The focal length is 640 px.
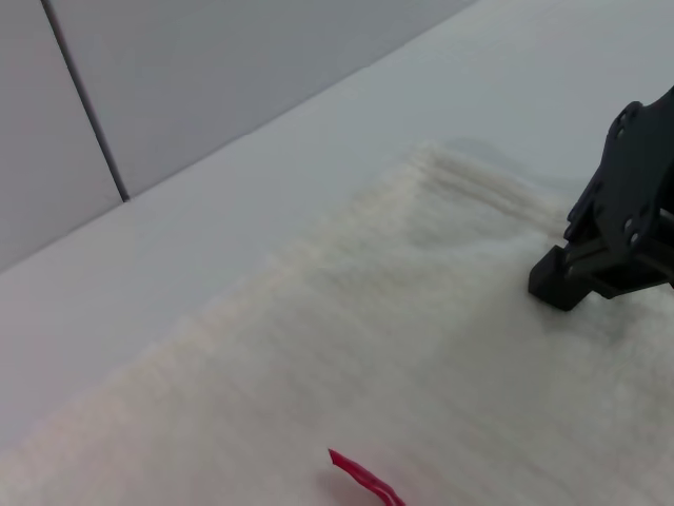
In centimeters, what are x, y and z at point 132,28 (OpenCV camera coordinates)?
(-9.9, -11.4, 32.5)

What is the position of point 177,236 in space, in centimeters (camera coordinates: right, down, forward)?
(-8.3, -1.0, 34.8)

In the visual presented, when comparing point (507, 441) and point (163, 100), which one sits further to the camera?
point (163, 100)

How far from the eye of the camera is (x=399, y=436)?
242mm

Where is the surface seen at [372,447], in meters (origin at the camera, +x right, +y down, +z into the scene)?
(0.016, 0.071, 0.240)

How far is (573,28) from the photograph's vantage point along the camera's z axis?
465 mm

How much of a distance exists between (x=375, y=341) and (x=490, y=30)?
305 millimetres

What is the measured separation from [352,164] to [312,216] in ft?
0.163

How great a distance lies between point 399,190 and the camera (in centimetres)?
35.2

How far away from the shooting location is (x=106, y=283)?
328mm

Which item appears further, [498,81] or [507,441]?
[498,81]

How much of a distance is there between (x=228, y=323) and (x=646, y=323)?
17.9 cm

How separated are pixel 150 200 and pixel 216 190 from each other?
3.9 centimetres

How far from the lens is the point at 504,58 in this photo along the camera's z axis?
0.446 metres

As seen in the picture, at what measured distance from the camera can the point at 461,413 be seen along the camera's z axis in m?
0.246

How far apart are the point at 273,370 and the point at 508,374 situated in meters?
0.096

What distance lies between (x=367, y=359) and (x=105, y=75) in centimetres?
19.6

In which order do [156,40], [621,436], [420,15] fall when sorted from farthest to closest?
[420,15] > [156,40] > [621,436]

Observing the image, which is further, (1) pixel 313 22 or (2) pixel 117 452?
(1) pixel 313 22

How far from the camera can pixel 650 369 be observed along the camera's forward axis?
0.250 m

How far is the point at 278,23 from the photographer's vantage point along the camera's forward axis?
38.7 centimetres

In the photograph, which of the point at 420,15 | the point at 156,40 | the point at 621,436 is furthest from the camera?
the point at 420,15

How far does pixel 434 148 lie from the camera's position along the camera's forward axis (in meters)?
0.376
